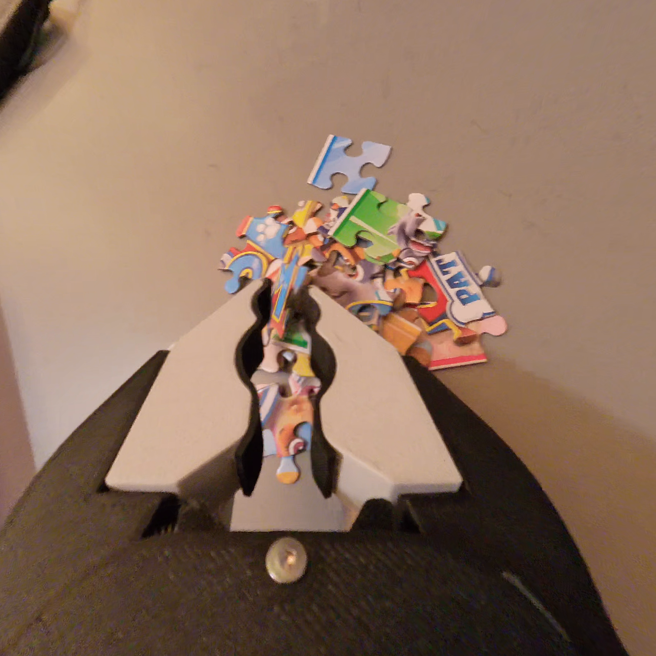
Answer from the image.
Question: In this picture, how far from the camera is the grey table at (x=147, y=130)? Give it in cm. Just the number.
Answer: 24.1

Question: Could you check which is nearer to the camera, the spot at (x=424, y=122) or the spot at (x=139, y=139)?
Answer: spot at (x=424, y=122)

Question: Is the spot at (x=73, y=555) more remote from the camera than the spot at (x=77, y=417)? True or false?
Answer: False

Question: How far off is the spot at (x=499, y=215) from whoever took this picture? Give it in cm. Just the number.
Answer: 19.0

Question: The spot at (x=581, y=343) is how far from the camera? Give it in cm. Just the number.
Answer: 17.0

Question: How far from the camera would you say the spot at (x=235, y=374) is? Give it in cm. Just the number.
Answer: 8.6

